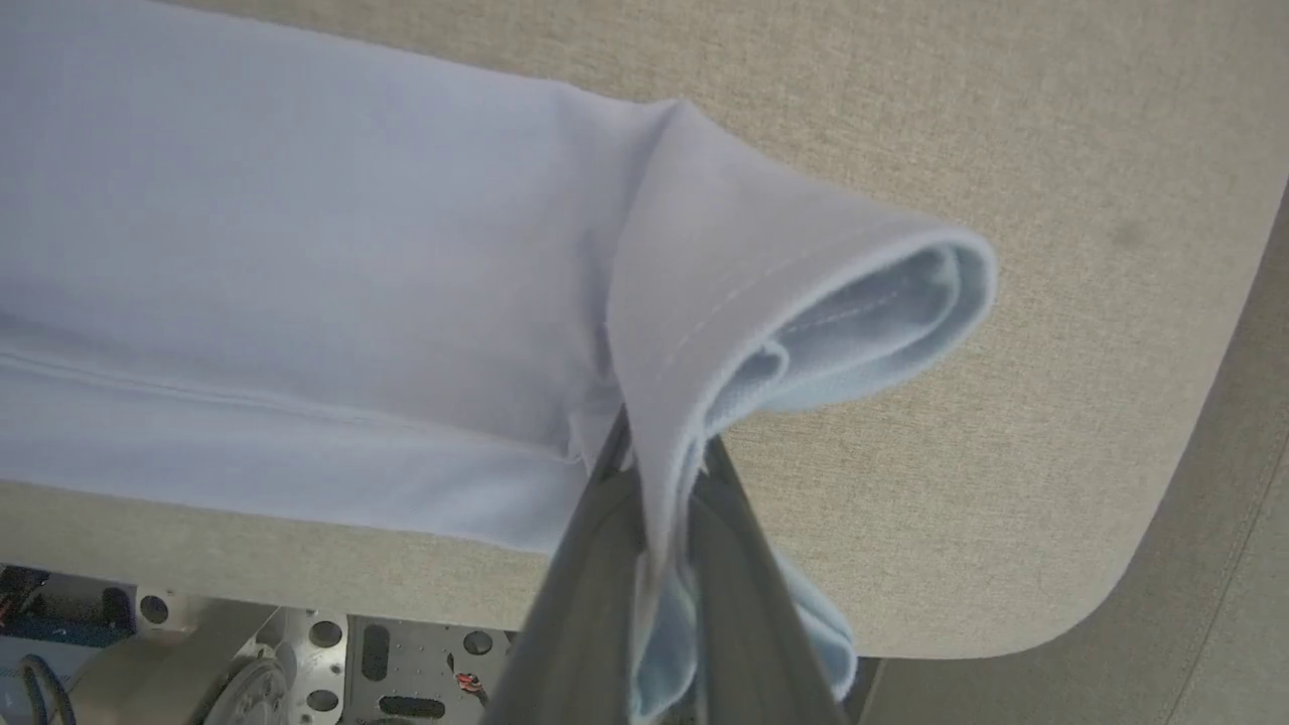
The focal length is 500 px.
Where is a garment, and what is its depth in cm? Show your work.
Pixel: (369, 253)
Edges: (357, 523), (523, 78)
Apparent size = √((523 − 357)² + (523 − 78)²) = 475 px
True size ≈ 16.0 cm
Depth = focal length × true size / apparent size = 500 × 16.0 / 475 = 16.8 cm
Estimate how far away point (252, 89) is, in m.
0.14
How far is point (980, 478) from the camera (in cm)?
21.4
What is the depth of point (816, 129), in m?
0.17
